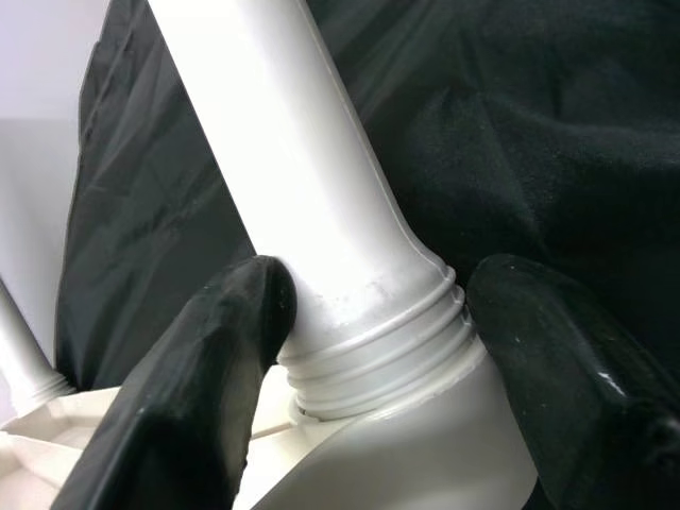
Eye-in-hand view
How far off is the point at (299,46) from whoever took this picture?

approx. 3.8 inches

How far off is the point at (412,324) from whoever took this picture?

approx. 3.5 inches

How far off is the point at (296,145) from whoever took this picture?

approx. 3.8 inches

How far off is the point at (556,336) from whoever took this picture?

approx. 2.6 inches

How far off is the point at (313,417) from whoever took this picture?

approx. 3.6 inches

How far off is the point at (247,434) from whoever took this picture?

approx. 2.8 inches

